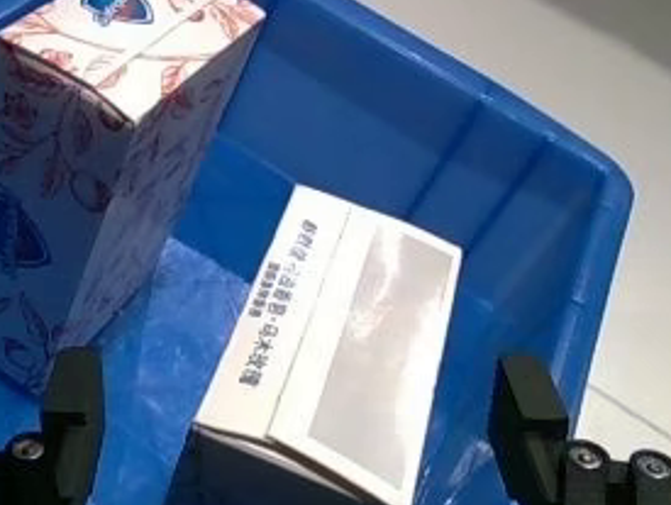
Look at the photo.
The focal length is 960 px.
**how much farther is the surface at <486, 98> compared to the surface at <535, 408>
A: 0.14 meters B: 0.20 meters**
A

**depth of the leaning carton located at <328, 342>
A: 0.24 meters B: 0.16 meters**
B

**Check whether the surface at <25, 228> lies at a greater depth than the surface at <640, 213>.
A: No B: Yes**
A

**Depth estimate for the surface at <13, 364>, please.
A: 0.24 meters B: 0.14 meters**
A

